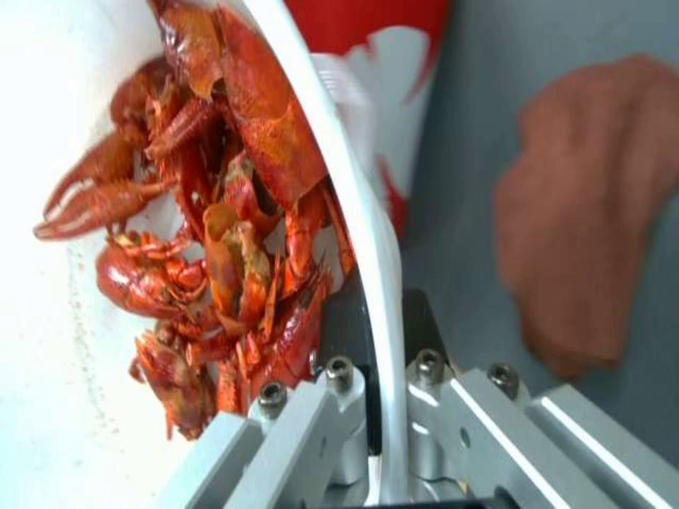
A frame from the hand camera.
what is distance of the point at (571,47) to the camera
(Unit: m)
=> 0.288 m.
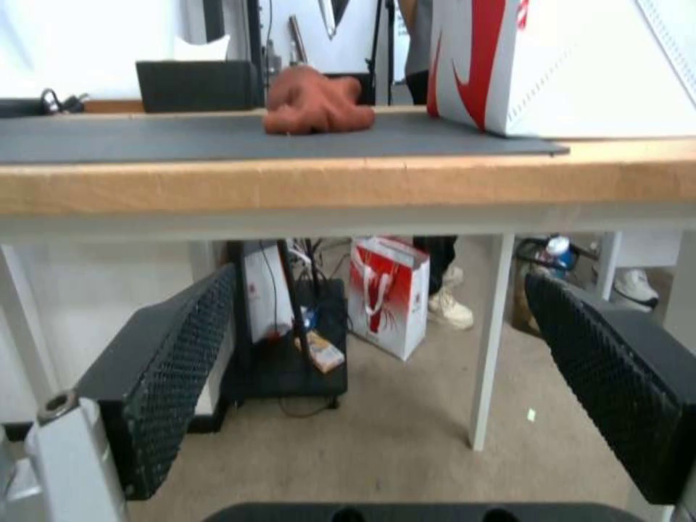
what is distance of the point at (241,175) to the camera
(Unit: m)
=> 0.265 m.
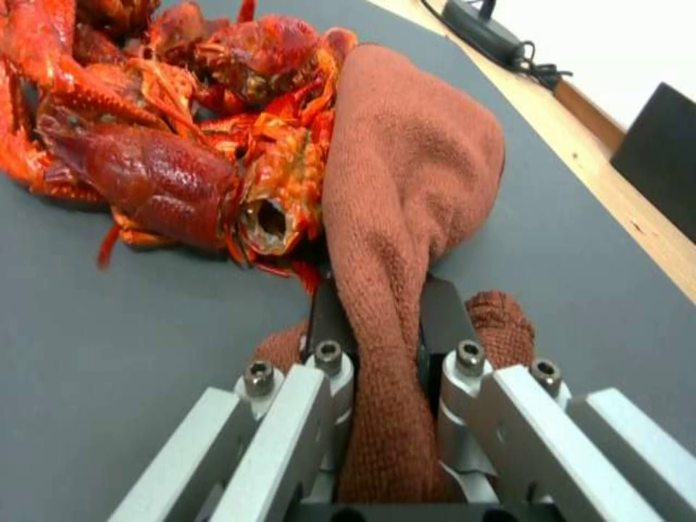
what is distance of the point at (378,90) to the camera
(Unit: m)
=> 0.142 m.
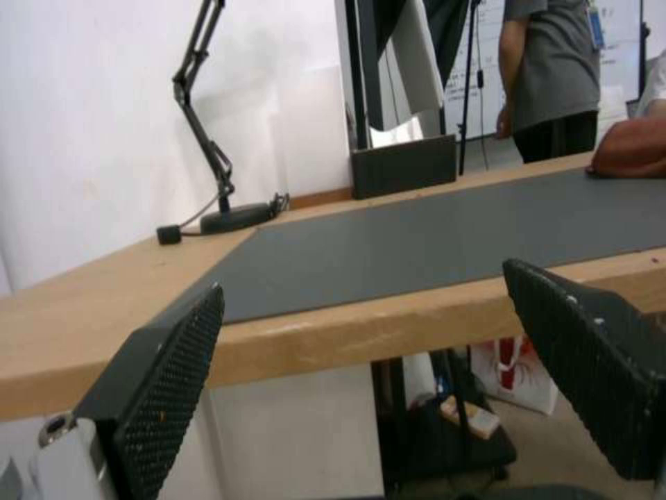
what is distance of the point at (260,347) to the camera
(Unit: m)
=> 0.271 m.
